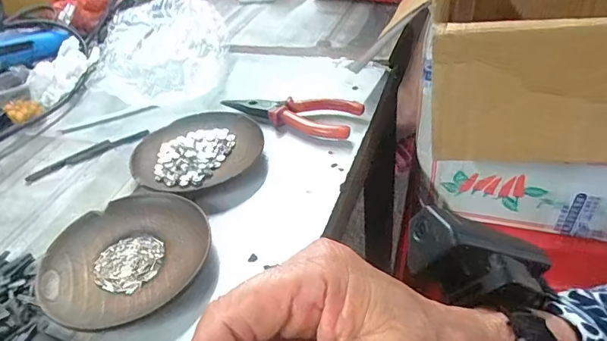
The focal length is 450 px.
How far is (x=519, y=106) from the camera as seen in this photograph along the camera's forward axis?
1.217ft

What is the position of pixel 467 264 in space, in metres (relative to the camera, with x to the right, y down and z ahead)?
(0.075, 0.043, 0.206)

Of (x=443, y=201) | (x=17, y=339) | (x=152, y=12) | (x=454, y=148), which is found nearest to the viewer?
(x=17, y=339)

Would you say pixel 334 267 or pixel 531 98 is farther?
pixel 531 98

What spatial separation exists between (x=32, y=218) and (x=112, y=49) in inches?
8.72

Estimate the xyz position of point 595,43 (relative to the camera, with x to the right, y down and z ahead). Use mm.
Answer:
(214, -93, 331)

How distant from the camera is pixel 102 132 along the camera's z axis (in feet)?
1.527

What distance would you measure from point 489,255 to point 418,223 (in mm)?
35

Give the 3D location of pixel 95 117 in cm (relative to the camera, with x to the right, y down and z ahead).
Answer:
(-22.3, -5.8, 48.6)

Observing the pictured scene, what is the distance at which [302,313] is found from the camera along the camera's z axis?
0.497ft

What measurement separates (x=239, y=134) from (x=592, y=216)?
1.164 feet

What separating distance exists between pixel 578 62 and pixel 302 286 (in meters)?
0.306

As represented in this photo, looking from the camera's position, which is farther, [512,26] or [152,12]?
[152,12]

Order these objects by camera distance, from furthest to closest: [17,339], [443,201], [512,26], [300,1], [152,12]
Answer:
1. [300,1]
2. [152,12]
3. [443,201]
4. [512,26]
5. [17,339]

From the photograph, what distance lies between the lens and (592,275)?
46.8 cm

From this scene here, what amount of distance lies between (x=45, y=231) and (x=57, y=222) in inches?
0.44

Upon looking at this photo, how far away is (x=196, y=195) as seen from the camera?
0.365 m

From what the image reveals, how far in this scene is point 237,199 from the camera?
1.208 ft

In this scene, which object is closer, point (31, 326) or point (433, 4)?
point (31, 326)

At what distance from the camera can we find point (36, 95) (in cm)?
51.9

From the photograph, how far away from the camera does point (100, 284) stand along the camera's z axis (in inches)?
11.89

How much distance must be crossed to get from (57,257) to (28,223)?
7.4 cm

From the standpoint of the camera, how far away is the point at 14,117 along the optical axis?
47.9cm
